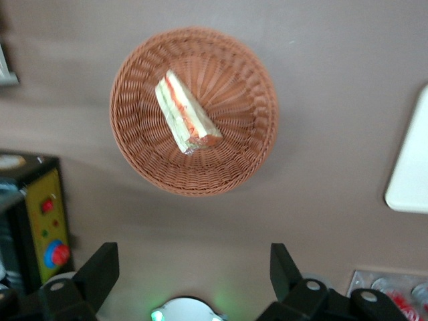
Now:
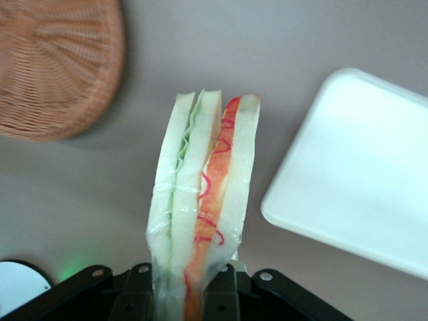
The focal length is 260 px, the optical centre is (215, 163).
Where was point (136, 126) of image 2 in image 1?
[277, 164]
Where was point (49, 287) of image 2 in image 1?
[213, 314]
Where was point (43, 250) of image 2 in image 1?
[204, 283]
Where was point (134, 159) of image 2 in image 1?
[276, 190]
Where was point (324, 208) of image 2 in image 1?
out of view
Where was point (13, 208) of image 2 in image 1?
[179, 253]
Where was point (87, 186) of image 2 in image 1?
[240, 221]
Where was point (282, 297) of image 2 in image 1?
on the gripper
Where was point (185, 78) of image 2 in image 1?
[312, 120]
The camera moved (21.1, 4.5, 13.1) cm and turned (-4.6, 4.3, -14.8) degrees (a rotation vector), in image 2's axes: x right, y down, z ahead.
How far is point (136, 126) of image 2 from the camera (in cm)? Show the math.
Match in image 1: (277, 164)
Lens distortion: small
With the camera's turn undone = (277, 164) rotated by (4.6, -4.3, 14.8) degrees = (257, 157)
Parallax in x = 257 − 136 = 121 px
Pixels from centre = 257 − 215 = 42 px
Depth = (focal length × move right − pixels from centre × move ahead) / parallax = (260 × 21.1 − 42 × 13.1) / 121 = (5486 − 550.2) / 121 = 4935.8 / 121 = 40.8 cm
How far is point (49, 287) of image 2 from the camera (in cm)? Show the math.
Match in image 1: (213, 314)
Lens distortion: small
With the camera's turn undone = (213, 314) rotated by (4.6, -4.3, 14.8) degrees = (159, 281)
Parallax in x = 159 − 49 = 110 px
Pixels from centre = 159 − 215 = -56 px
Depth = (focal length × move right − pixels from centre × move ahead) / parallax = (260 × 21.1 − (-56) × 13.1) / 110 = (5486 − (-733.6)) / 110 = 6219.6 / 110 = 56.5 cm
